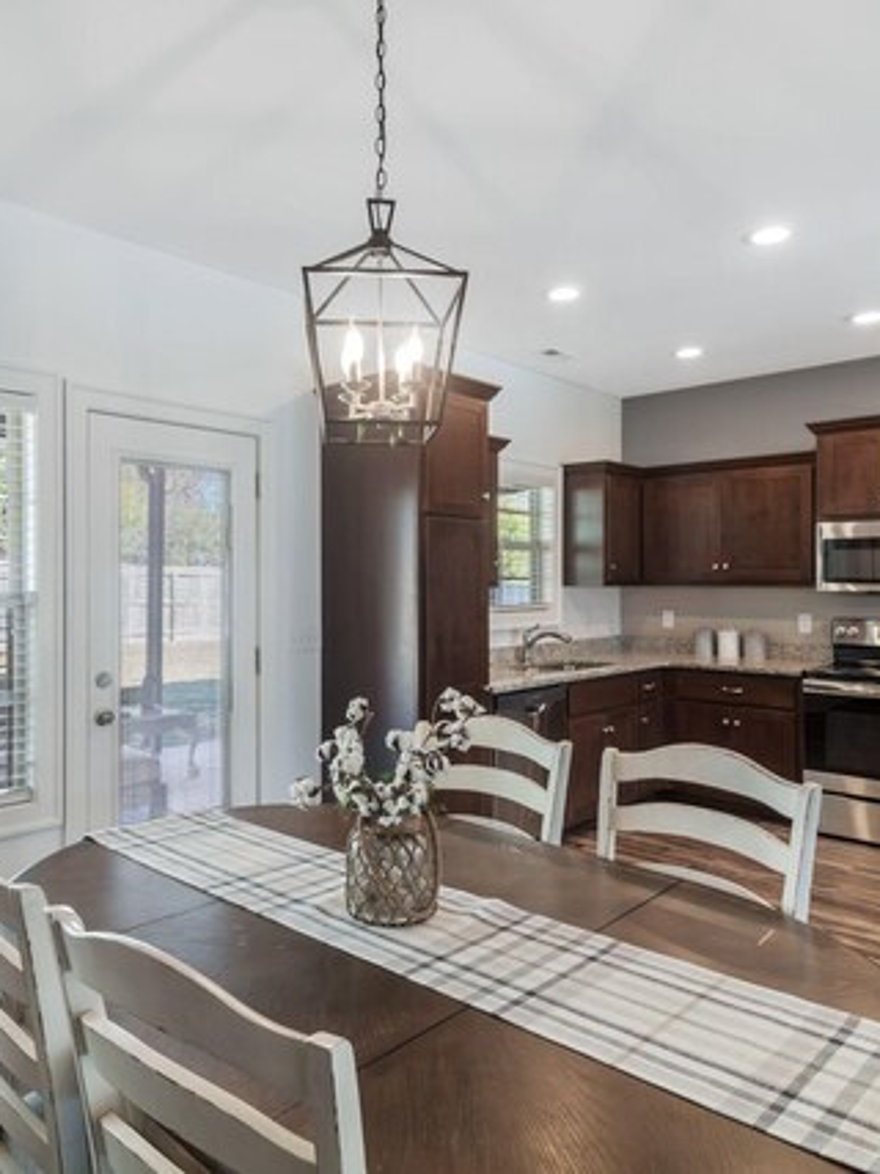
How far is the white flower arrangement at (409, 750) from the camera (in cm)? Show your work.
Endpoints: (449, 688), (356, 822)
Physical span ≈ 29.9 cm
Apparent span = √((449 − 356)² + (822 − 688)²) = 163 px
Focal length ≈ 880 px
Distance from the camera = focal length × physical span ÷ apparent span = 880 × 29.9 ÷ 163 = 161.4 cm
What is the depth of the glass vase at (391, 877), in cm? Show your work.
Endpoints: (404, 819), (403, 927)
Physical span ≈ 20.0 cm
Apparent span = √((404 − 403)² + (927 − 819)²) = 108 px
Distance from the camera = focal length × physical span ÷ apparent span = 880 × 20.0 ÷ 108 = 163.0 cm
